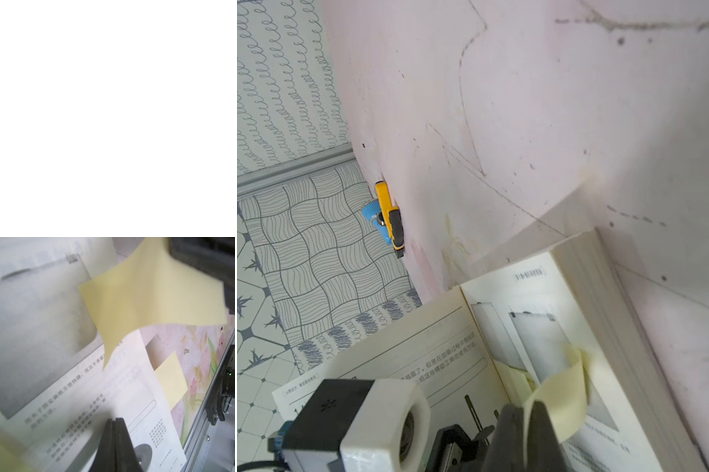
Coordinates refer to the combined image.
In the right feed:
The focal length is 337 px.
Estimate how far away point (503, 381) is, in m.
0.25
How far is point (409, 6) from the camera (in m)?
0.19
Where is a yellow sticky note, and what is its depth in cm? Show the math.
Pixel: (563, 391)
Endpoints: (540, 384), (586, 416)
Span in the image = √((586 - 540)² + (416 - 384)²) = 56 px
Actual span ≈ 2.1 cm
Depth = focal length · actual span / span in the image = 337 · 2.1 / 56 = 12.6 cm
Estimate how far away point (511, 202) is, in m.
0.17
